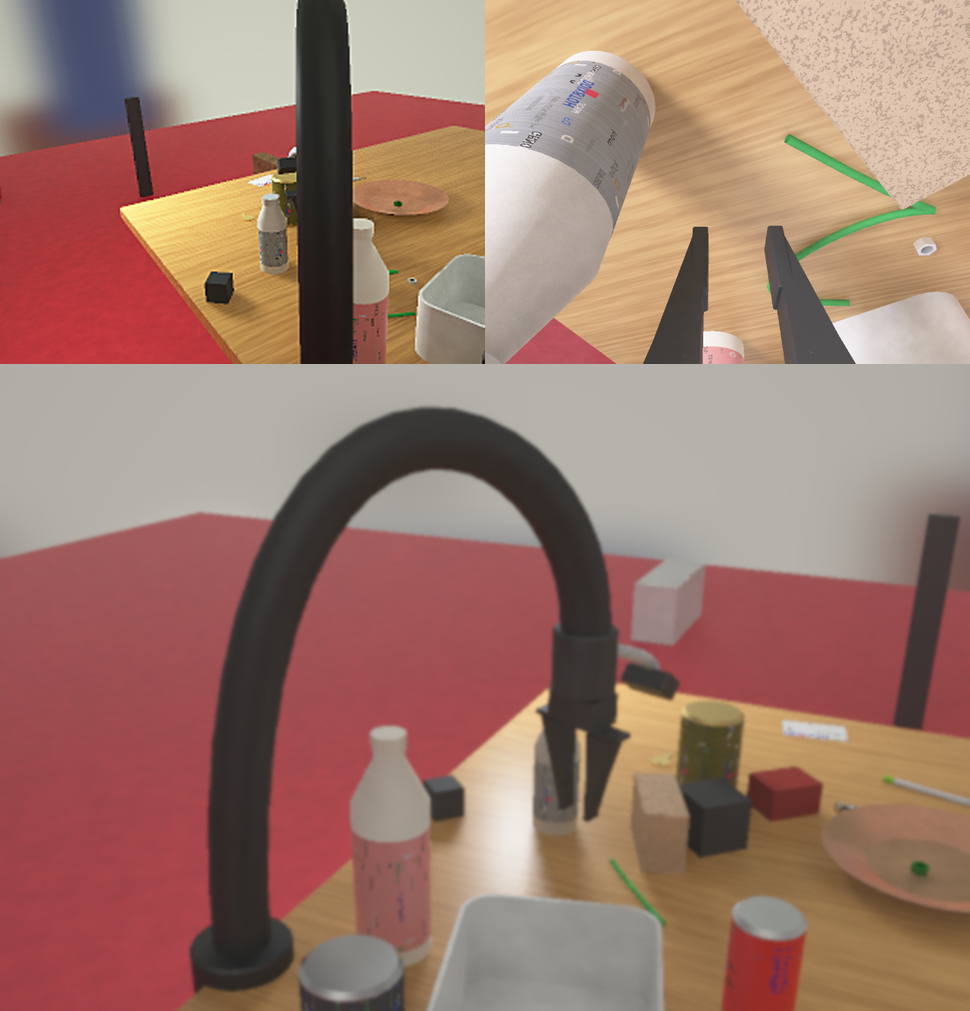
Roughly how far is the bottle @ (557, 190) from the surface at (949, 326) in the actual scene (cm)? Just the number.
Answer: 30.9
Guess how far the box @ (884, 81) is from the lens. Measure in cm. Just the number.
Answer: 9.3
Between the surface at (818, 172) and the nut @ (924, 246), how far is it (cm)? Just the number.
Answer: 10.9
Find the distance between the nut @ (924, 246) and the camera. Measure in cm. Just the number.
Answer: 23.4
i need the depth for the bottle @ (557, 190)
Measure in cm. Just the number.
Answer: 8.2
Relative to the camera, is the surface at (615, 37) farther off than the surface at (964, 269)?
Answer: No
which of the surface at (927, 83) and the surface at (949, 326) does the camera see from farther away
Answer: surface at (949, 326)
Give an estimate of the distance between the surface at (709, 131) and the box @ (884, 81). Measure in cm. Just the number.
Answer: 10.3
